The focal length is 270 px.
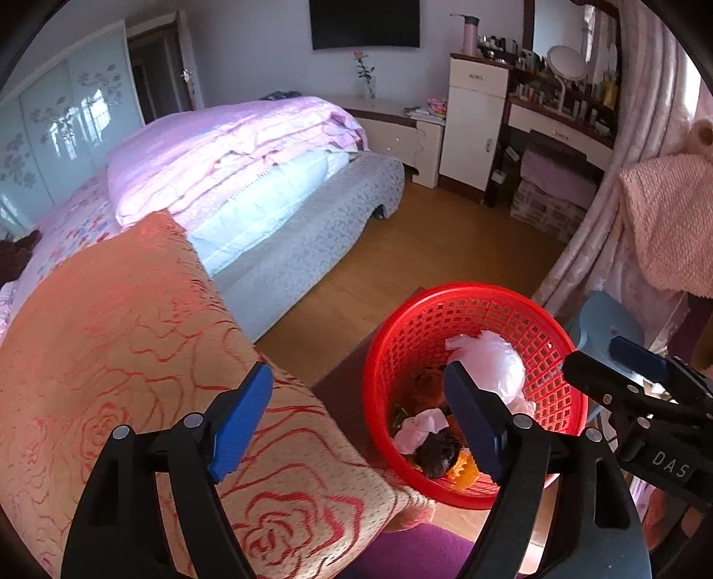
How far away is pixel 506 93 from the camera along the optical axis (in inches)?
32.32

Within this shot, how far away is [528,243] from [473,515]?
1161 millimetres

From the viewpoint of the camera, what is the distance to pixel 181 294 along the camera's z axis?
0.198 metres

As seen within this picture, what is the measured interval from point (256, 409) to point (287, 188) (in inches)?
30.95

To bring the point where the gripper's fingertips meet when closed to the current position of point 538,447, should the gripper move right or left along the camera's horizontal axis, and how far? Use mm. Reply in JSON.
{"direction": "right", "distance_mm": 51}

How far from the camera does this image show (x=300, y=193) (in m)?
0.816

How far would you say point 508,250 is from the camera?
3.573ft

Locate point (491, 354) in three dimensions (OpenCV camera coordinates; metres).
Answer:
(0.126, 0.054, 0.231)

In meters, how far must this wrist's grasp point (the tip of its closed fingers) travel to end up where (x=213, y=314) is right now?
0.124

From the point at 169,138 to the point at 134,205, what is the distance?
411 millimetres

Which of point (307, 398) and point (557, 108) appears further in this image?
point (557, 108)

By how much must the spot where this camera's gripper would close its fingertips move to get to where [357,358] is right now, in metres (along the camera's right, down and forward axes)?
(0.002, 0.052, 0.251)

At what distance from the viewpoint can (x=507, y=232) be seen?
46.36 inches

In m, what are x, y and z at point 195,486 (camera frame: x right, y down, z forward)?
(-0.038, 0.045, 0.045)

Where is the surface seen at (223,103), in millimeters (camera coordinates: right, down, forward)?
(-1712, -2483, 2587)

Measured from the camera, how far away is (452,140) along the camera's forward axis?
1.177 metres

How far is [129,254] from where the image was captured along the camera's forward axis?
24.3cm

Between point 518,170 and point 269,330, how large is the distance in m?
1.435

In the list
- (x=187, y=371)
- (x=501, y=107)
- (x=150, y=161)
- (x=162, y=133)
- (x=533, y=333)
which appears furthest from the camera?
(x=501, y=107)

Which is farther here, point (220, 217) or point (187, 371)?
point (220, 217)

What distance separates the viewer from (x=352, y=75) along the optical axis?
1559 millimetres

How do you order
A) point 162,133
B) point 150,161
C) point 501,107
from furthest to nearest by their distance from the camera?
point 501,107, point 162,133, point 150,161

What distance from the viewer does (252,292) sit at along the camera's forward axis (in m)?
0.723

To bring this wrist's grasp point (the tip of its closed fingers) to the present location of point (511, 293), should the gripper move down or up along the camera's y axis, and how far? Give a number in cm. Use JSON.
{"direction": "up", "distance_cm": 3.8}

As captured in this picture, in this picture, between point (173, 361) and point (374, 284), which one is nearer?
point (173, 361)

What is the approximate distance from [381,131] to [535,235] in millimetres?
1021

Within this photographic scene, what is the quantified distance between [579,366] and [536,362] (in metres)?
0.159
